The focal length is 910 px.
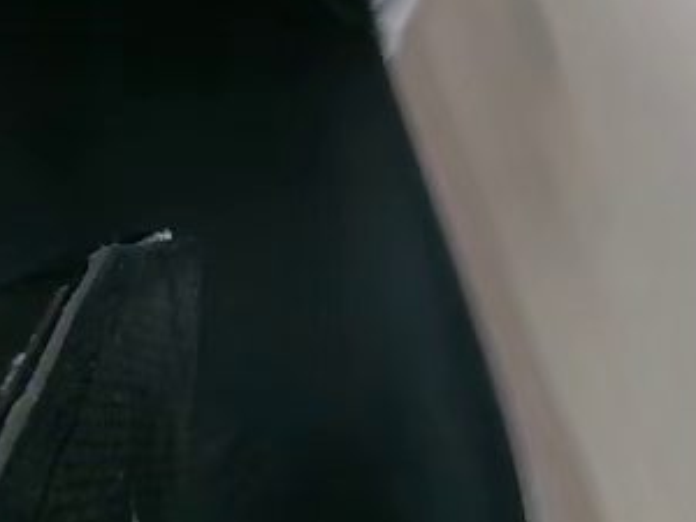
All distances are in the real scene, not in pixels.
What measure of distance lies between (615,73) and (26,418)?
0.148 metres

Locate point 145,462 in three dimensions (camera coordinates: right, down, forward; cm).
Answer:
(-1.7, 1.7, 8.1)

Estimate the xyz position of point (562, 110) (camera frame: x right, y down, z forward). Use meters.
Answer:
(0.042, -0.030, 0.174)

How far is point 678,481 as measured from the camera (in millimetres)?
139

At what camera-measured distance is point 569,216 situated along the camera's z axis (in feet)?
0.534

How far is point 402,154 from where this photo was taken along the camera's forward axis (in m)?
0.156

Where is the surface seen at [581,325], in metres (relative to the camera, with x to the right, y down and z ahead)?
(0.039, 0.011, 0.152)

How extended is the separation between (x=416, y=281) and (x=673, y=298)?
49 millimetres

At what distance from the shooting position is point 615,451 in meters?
0.141

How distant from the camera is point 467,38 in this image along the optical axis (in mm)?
178

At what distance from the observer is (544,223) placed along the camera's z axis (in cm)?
16.1

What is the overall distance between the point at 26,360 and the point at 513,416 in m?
0.090

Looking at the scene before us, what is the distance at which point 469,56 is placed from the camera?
6.94 inches

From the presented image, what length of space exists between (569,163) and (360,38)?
1.81 inches

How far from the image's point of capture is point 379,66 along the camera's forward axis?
164mm

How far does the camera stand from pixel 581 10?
18.7 cm
